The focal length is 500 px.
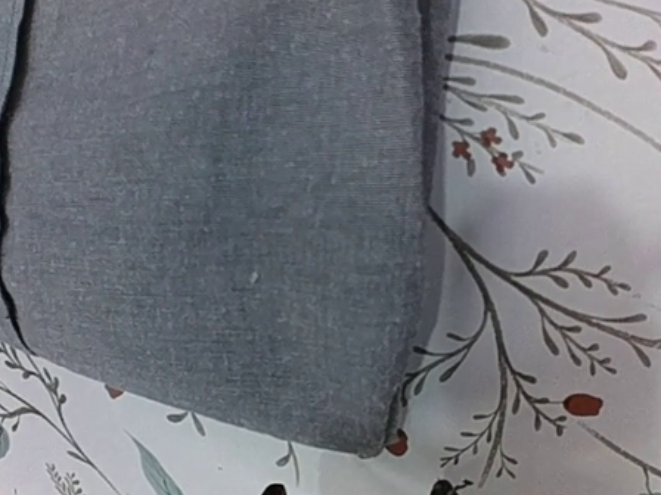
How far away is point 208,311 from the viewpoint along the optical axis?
0.356 ft

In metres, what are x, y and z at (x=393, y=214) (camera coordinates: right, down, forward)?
(0.012, -0.006, 0.096)

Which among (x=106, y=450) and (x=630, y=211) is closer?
(x=630, y=211)

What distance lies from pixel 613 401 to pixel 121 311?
0.115 meters

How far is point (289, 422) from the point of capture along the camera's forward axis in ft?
0.340

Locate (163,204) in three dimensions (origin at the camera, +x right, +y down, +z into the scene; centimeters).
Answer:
(-3.8, -1.0, 11.1)

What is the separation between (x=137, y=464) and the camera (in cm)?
14.0

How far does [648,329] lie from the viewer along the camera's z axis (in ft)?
0.283

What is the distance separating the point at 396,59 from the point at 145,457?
130 millimetres

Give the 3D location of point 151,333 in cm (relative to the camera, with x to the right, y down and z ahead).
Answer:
(-4.3, 2.1, 11.5)

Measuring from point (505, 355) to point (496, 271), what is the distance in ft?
0.058

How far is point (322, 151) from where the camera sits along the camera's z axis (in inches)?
3.84

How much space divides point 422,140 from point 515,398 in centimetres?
5.7

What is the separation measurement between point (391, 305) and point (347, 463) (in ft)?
0.147

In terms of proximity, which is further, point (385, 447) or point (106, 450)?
point (106, 450)

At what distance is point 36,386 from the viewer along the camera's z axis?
0.155 metres

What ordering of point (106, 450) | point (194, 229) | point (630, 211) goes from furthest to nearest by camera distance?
point (106, 450) > point (194, 229) > point (630, 211)

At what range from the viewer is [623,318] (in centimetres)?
8.8

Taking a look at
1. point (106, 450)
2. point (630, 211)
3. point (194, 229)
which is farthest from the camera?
point (106, 450)

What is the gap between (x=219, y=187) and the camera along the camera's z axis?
10.6cm

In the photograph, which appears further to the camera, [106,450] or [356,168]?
[106,450]

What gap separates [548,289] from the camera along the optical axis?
9.3 cm

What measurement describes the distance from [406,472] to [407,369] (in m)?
0.026
